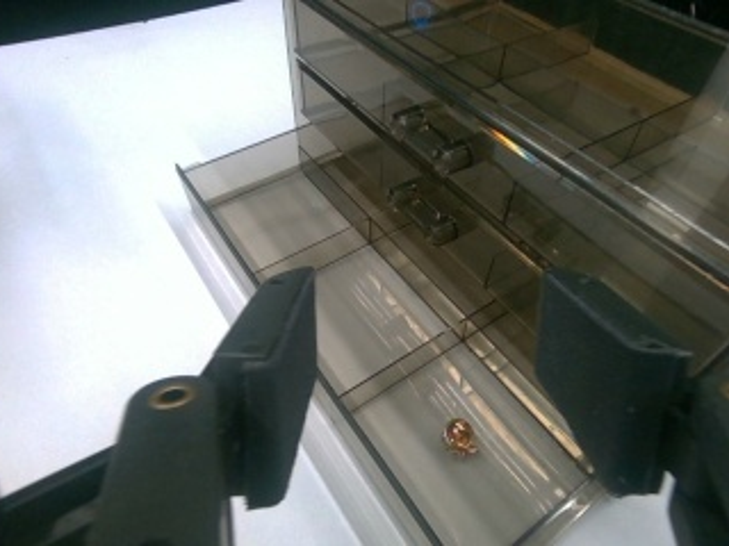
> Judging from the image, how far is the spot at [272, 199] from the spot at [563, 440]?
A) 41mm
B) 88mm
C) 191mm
C
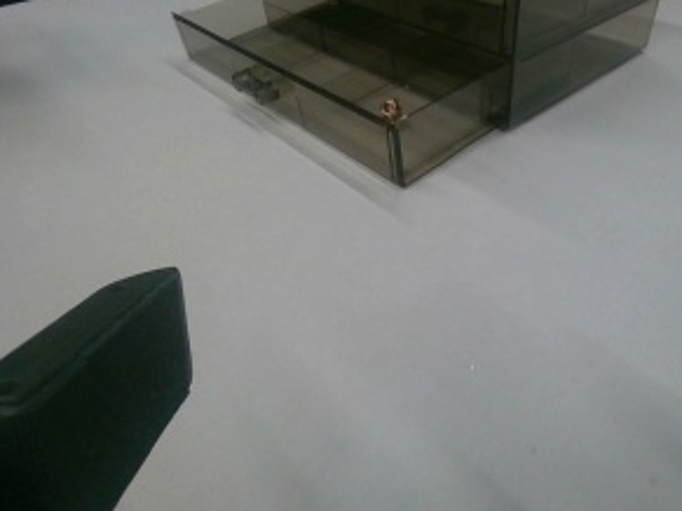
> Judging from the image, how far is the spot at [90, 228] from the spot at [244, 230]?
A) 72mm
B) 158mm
A
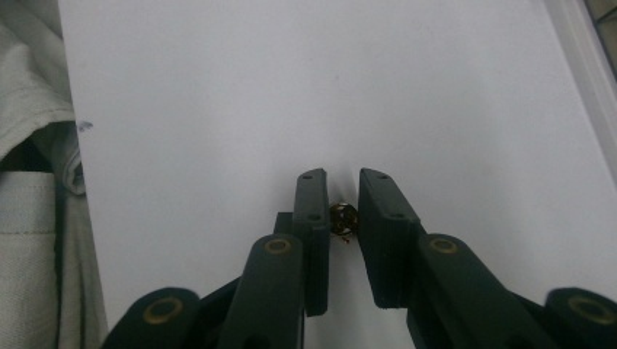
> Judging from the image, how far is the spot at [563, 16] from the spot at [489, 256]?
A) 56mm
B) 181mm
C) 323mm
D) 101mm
D
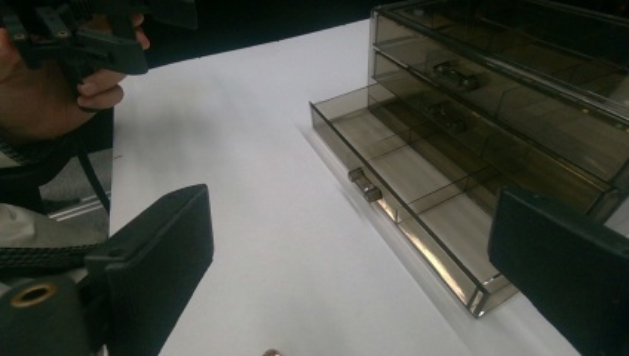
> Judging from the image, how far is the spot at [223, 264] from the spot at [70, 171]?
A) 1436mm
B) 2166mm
A
